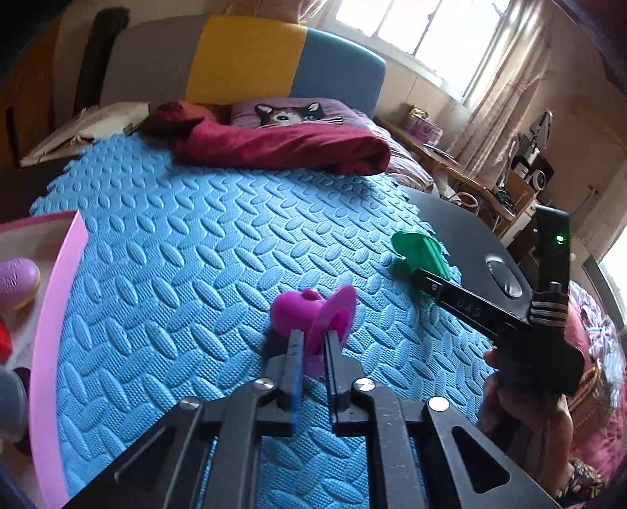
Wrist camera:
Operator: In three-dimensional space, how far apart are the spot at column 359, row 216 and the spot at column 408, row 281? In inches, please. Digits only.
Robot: 3.9
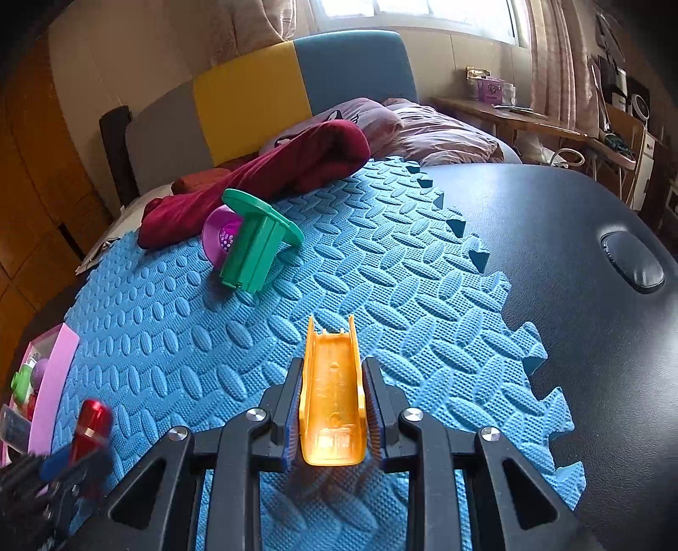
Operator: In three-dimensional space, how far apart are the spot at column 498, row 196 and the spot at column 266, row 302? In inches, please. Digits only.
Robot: 10.9
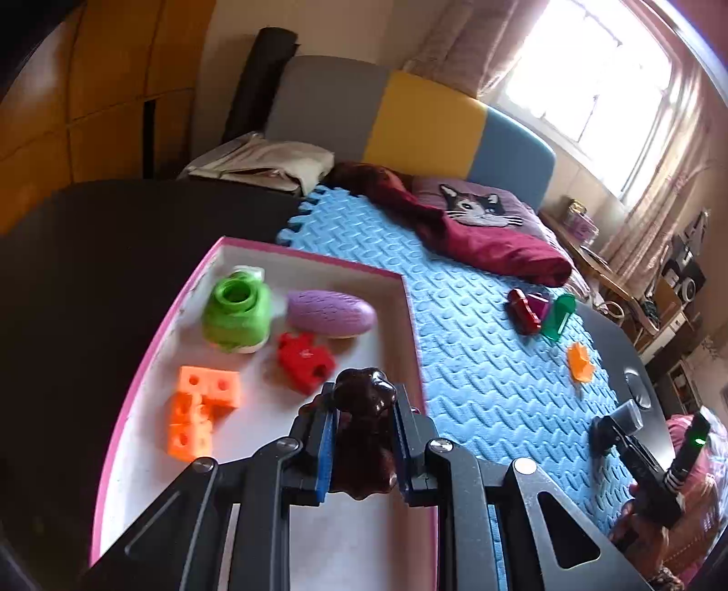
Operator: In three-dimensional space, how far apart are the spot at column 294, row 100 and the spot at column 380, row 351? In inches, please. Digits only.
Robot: 37.9
